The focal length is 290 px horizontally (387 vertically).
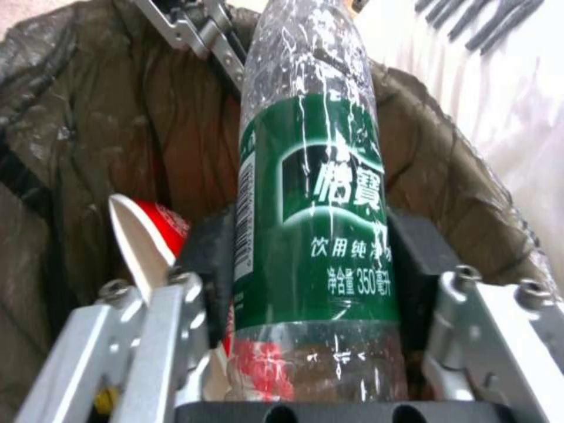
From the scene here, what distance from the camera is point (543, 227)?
34.9 cm
